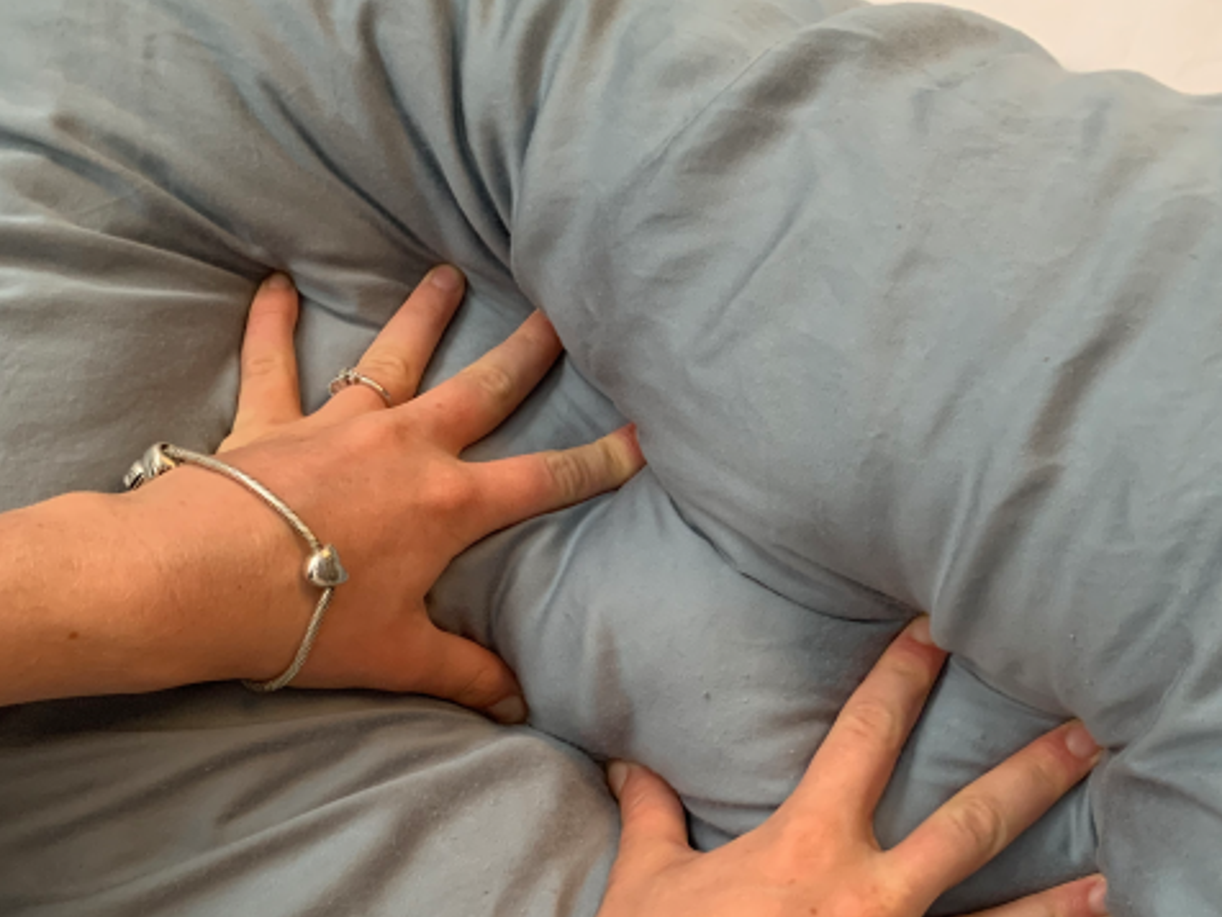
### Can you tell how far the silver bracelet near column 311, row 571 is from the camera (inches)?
15.4 inches

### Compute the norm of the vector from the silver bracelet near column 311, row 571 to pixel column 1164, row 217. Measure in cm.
21.6 centimeters

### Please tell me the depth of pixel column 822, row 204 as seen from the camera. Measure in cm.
35.8 centimeters

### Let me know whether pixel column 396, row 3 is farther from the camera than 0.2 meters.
yes

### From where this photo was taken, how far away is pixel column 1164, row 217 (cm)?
33.4 centimeters

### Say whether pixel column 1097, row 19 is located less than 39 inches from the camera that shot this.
yes

